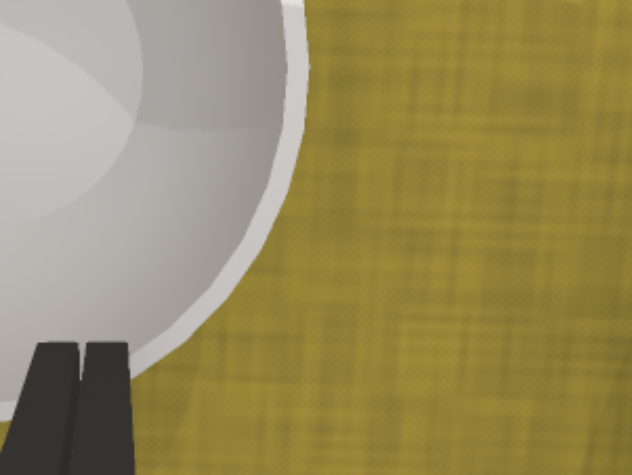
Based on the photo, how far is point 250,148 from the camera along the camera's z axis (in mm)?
133

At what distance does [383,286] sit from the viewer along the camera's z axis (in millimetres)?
167

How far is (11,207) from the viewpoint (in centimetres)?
15.1

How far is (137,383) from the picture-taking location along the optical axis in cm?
16.4

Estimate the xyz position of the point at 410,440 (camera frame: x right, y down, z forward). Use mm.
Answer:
(17, 38, 173)

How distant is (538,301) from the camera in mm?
171

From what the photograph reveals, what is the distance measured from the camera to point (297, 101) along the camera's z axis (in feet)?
0.410

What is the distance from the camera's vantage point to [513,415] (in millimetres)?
175

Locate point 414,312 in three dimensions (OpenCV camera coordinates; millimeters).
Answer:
(18, 13, 168)

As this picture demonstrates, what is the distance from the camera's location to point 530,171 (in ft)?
0.544

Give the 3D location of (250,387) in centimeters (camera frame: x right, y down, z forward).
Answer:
(-1.2, 2.8, 16.7)

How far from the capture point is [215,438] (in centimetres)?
16.8
